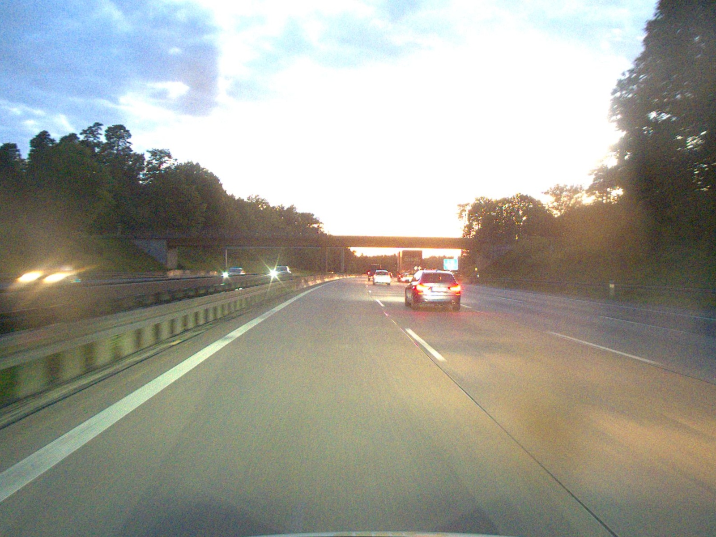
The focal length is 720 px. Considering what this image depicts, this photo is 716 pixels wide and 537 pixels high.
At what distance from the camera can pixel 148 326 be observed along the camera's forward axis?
14.1 m

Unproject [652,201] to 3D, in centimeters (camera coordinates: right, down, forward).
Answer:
(2617, -571, 6443)

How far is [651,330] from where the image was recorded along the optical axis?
18.9 metres

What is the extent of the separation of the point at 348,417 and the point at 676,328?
595 inches

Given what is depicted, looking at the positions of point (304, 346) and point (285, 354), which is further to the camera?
point (304, 346)

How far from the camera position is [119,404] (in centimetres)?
775

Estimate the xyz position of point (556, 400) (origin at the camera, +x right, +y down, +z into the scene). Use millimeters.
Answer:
(2304, 1464, 8432)

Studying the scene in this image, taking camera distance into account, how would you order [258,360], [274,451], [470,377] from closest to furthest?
[274,451]
[470,377]
[258,360]

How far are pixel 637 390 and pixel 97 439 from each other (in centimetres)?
655

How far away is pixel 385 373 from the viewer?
10315mm

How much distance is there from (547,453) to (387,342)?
8.79 m

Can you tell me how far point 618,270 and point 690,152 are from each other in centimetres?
1418

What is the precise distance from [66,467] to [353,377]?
16.5 feet

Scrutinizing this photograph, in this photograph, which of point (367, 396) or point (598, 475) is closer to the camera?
point (598, 475)

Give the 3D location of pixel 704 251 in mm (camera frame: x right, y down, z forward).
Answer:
(21175, -1017, 44350)

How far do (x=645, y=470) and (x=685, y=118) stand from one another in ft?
199

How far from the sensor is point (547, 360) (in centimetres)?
1216

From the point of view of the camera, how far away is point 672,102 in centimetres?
6918

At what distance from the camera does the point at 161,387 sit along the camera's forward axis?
885cm

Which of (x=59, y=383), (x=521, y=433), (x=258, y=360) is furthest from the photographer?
(x=258, y=360)

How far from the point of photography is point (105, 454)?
5688 mm

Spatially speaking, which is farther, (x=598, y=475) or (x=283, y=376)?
(x=283, y=376)

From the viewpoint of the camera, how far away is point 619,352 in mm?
13606
